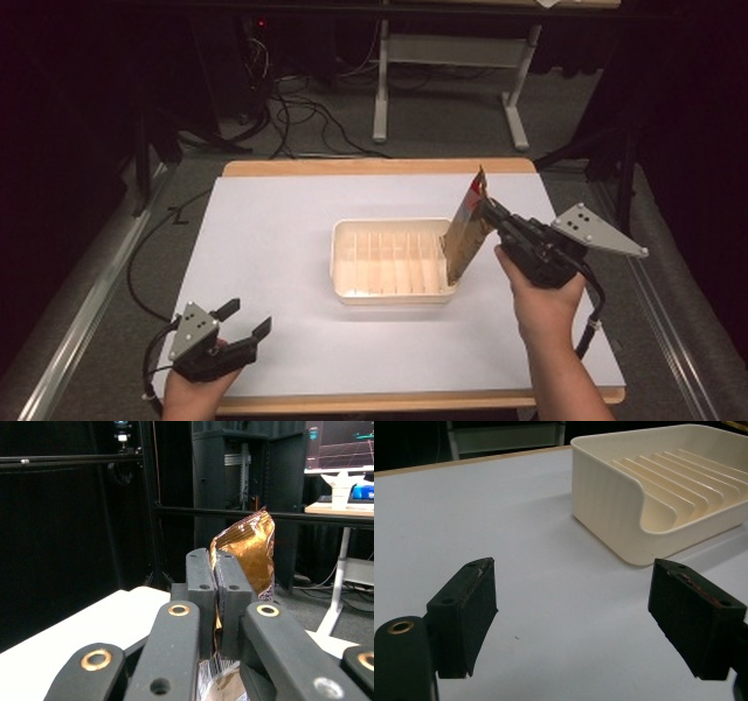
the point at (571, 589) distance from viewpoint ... 23.9 cm
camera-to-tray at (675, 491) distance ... 27.6 cm
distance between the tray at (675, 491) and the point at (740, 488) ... 8.1 cm
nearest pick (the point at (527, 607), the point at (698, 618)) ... the point at (698, 618)
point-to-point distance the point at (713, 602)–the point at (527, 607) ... 16.7 cm
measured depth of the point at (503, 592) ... 22.9 cm
